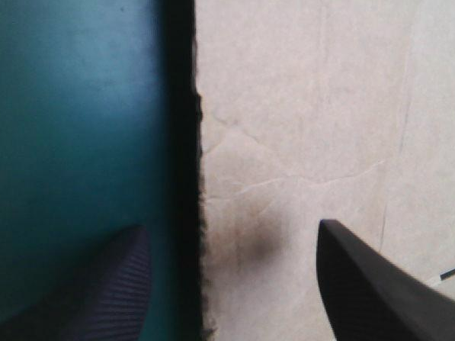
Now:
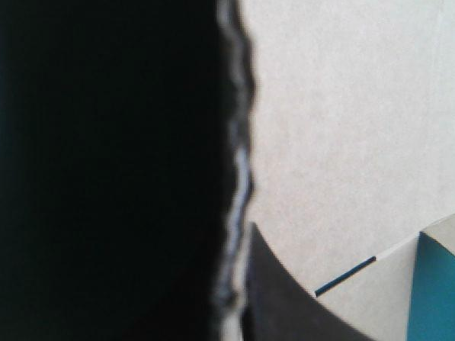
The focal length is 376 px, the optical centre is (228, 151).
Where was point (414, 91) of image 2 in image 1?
out of view
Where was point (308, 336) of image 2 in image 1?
on the gripper
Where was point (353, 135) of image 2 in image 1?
out of view
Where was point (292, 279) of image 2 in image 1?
on the gripper
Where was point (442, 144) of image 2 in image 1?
out of view
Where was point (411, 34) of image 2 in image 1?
out of view
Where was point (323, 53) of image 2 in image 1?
out of view
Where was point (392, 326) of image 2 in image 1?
out of view
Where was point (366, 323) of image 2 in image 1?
out of view
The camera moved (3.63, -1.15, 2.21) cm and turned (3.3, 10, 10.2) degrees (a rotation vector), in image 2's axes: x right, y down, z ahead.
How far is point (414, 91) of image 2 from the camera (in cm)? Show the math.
In image 1: out of view, so can't triangulate
Depth ≈ 23.8 cm
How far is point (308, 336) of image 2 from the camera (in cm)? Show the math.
In image 1: it moves with the camera, so can't triangulate
Depth ≈ 6.1 cm
